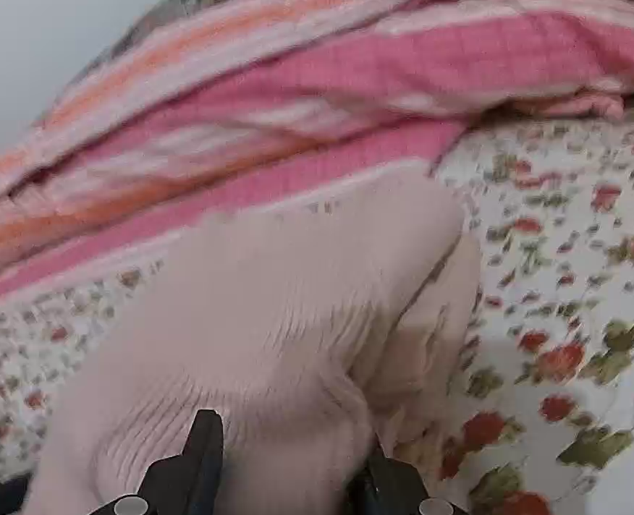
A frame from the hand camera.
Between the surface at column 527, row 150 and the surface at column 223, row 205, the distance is 30.7 cm.
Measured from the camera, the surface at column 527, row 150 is 35.6 cm away.
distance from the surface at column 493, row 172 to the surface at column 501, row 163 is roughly 2.0 cm
